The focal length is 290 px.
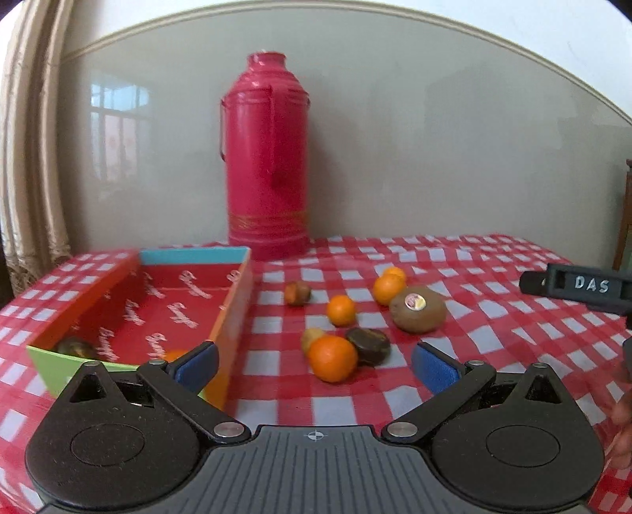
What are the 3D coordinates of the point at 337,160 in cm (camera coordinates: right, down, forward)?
(4.4, -22.9, 57.0)

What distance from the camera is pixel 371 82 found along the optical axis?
1.683ft

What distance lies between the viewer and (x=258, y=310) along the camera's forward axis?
335mm

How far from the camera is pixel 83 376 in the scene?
0.07m

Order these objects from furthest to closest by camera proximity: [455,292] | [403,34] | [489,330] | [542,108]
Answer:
[542,108], [403,34], [455,292], [489,330]

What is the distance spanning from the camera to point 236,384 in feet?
0.72

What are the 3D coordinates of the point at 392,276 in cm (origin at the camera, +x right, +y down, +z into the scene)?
(8.8, 0.4, 33.3)

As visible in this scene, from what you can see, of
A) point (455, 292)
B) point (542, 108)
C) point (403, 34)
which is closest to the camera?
point (455, 292)

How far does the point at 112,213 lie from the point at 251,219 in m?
0.39

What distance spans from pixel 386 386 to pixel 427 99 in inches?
23.43

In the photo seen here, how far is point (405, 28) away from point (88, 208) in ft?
2.78

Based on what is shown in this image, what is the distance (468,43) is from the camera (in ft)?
1.55

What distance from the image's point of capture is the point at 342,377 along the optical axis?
21.3cm

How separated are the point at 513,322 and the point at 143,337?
1.352ft

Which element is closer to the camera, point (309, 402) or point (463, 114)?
point (309, 402)

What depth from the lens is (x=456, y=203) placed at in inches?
24.38

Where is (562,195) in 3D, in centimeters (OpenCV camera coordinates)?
(73.7, -23.1, 62.6)

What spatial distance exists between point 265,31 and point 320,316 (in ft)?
1.89

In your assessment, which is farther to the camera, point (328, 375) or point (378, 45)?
point (378, 45)

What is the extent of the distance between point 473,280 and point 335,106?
42.1cm

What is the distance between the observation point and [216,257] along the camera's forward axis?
0.36 m

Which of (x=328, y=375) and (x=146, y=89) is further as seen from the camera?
(x=146, y=89)

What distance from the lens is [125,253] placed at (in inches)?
20.65
